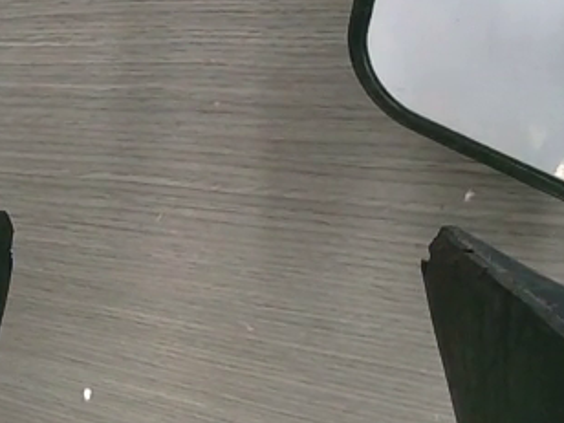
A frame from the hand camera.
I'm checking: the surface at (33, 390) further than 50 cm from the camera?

No

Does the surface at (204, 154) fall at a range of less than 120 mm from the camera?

No

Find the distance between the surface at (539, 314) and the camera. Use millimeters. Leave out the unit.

99

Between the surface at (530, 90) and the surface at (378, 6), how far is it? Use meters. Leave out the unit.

0.044

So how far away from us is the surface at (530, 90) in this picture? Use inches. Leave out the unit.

7.2

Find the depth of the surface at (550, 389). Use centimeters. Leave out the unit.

9.8

